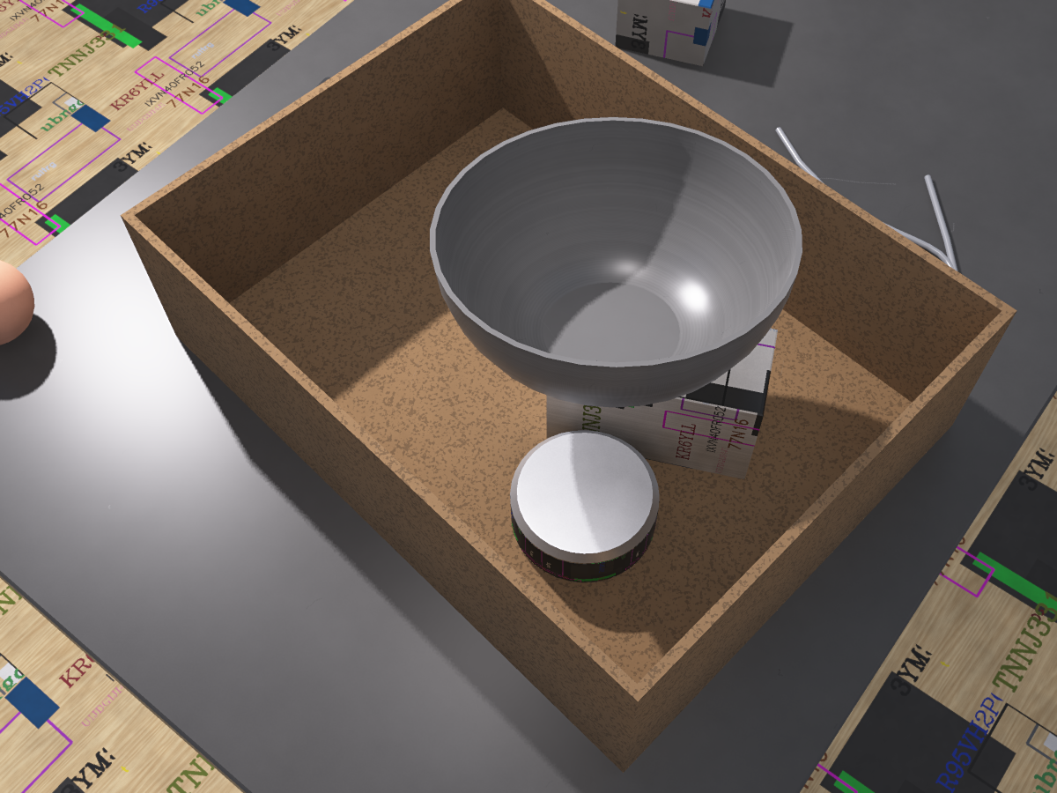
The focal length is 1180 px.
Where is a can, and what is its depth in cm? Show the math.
Pixel: (584, 506)
Opposite edges: (576, 582), (590, 431)
Size in pixels = sqrt((590 - 576)^2 + (582 - 431)^2) = 152 px
Physical size ≈ 8.8 cm
Distance = focal length * physical size / size in pixels = 1180 * 8.8 / 152 = 68.3 cm
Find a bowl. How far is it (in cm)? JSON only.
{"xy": [615, 258], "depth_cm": 70.1}
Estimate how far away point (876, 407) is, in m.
0.739
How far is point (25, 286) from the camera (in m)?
0.757
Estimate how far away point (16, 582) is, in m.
0.687
